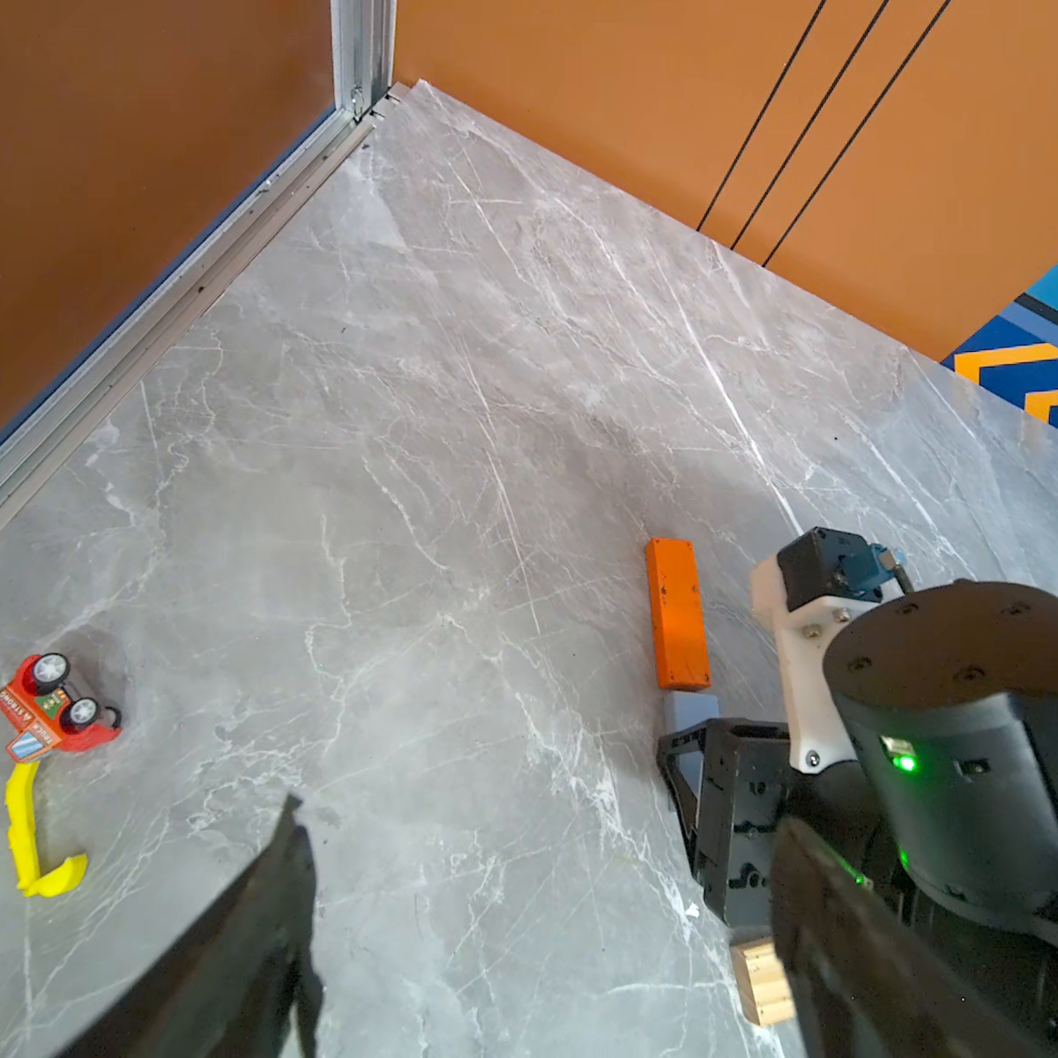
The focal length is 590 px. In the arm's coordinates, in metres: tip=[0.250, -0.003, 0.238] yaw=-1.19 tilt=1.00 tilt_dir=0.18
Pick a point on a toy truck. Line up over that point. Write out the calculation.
Toy truck: at (51, 706)
Spot straight below the gripper: (411, 863)
Error right in the image ≈ -0.156 m
Error up in the image ≈ 0.054 m
Image right, in the arm's axes = (cos(yaw), sin(yaw)) = (cos(-1.19), sin(-1.19)) = (0.372, -0.928)
Image up, in the arm's axes = (-sin(yaw), cos(yaw)) = (0.928, 0.372)
Move = error right * image right + error up * image up = -0.156 * (0.372, -0.928) + 0.054 * (0.928, 0.372) = (-0.008, 0.165) m
Target = tip + move = (0.250, -0.003) + (-0.008, 0.165) = (0.242, 0.162) m
Length of the move = sqrt((-0.008)^2 + 0.165^2) = 0.165 m
Already lined up (within 0.02 m)? 0.165 >= 0.02, so no
